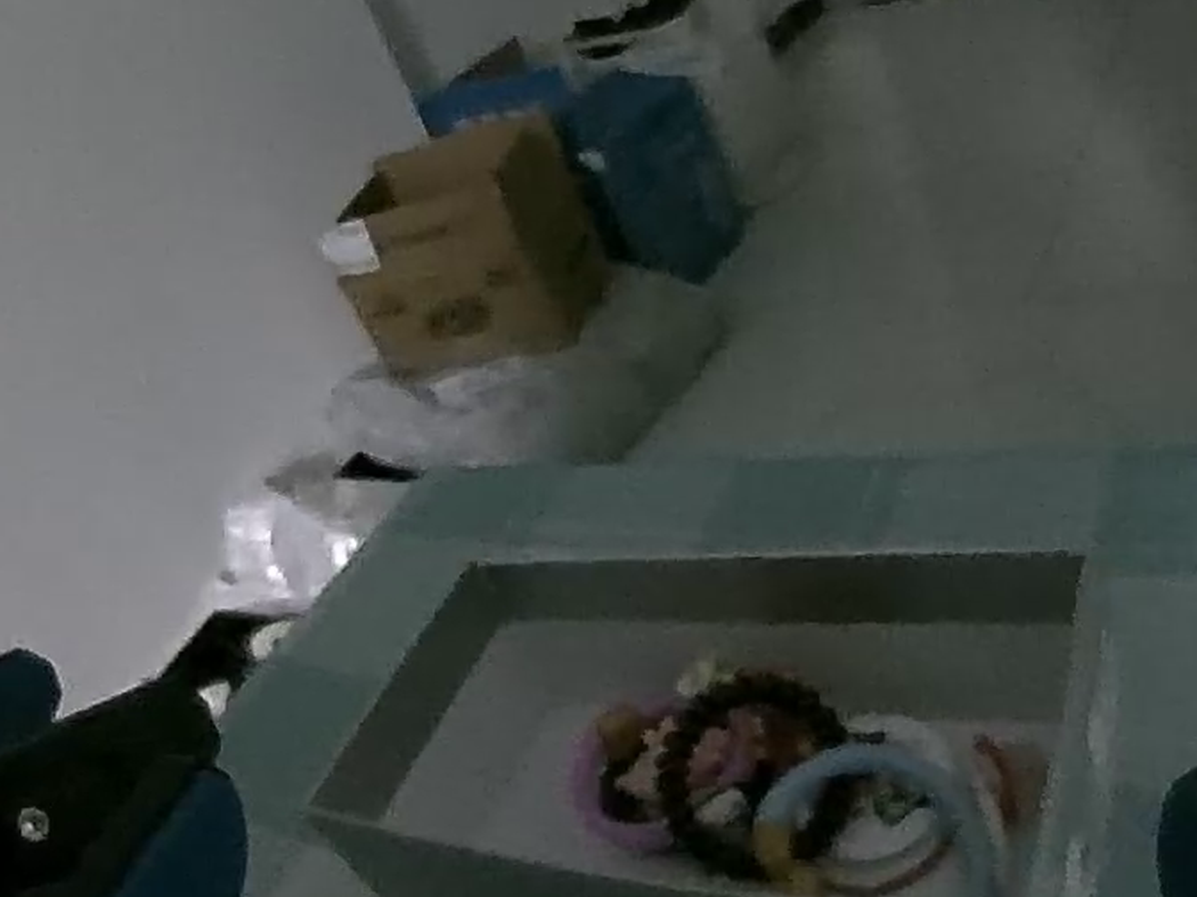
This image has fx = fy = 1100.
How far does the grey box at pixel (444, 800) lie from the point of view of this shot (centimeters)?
I'd estimate 29.3 cm.
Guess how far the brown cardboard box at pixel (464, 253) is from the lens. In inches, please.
Approximately 46.3 in.
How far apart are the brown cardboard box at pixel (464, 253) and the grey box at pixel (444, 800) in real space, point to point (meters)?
I get 0.956 m.
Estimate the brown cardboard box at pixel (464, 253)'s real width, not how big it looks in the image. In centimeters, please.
roughly 29.3 cm
